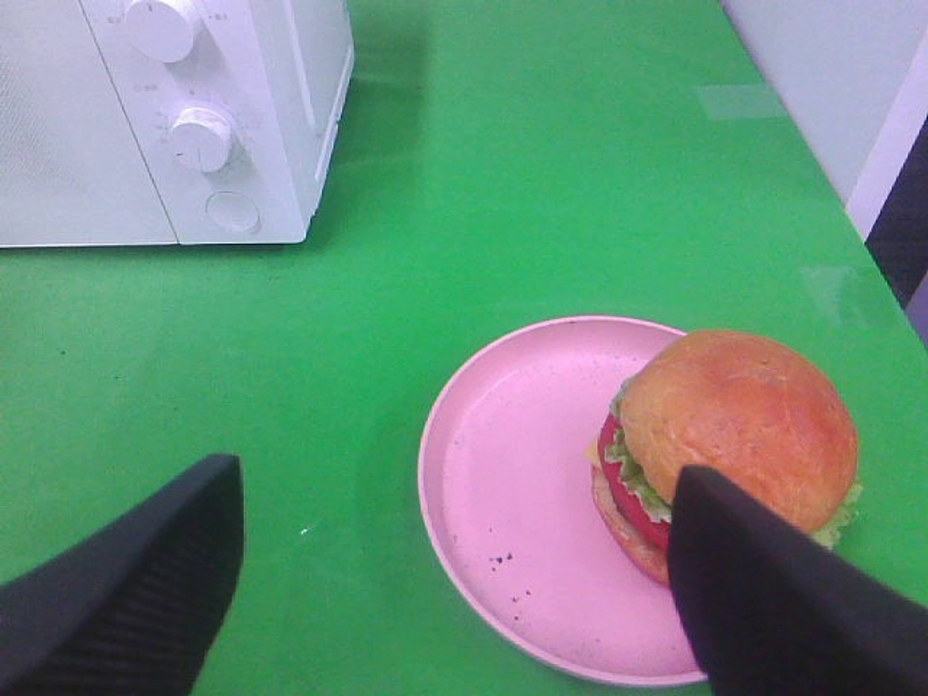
Relative to the jaws, the side-to-side position of the burger at pixel column 731, row 434 is 12cm right.
The left-right offset of the round pink plate at pixel column 508, row 493 with respect to the end effector is 3cm right.
